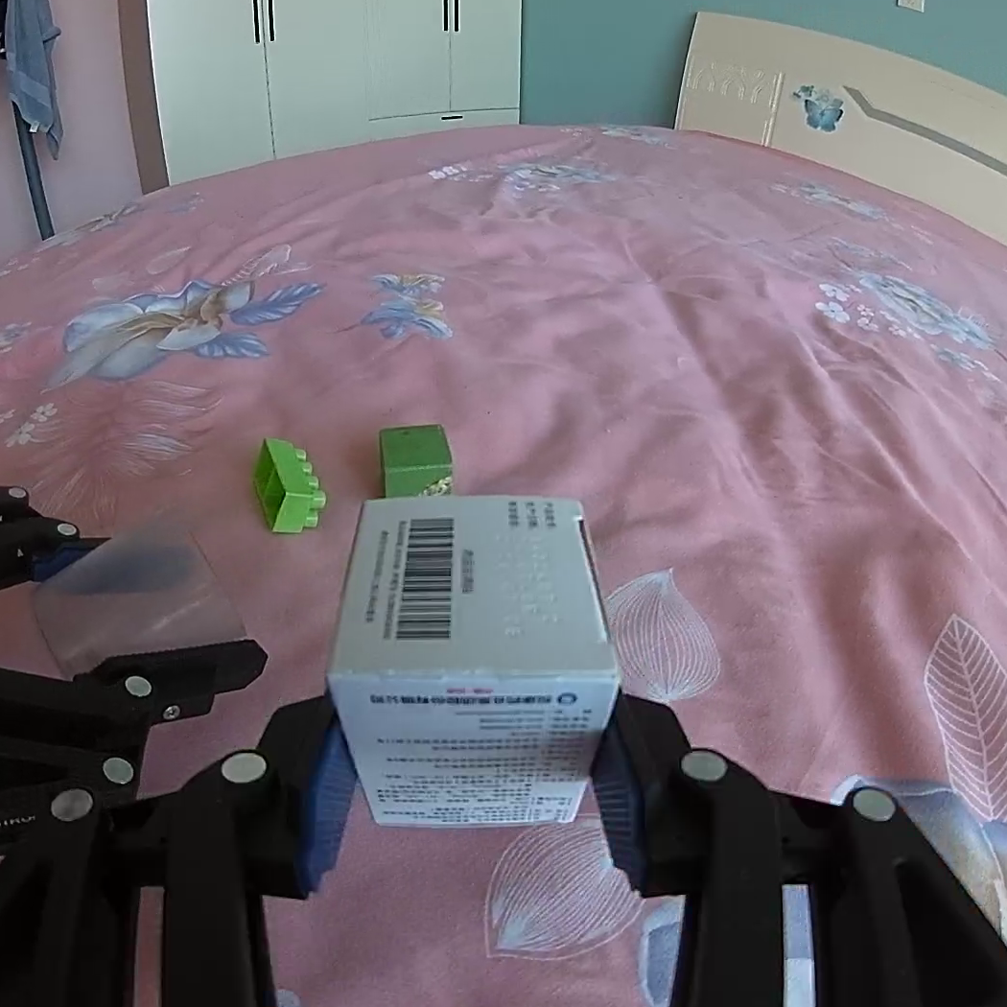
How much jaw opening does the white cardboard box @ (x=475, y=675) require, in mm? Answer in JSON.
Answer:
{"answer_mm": 41}
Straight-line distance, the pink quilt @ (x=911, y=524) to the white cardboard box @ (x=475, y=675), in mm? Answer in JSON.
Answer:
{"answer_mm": 280}
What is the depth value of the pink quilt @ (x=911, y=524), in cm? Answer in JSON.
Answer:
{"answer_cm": 24.2}
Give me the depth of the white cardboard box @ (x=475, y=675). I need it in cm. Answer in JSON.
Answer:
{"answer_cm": 8.0}
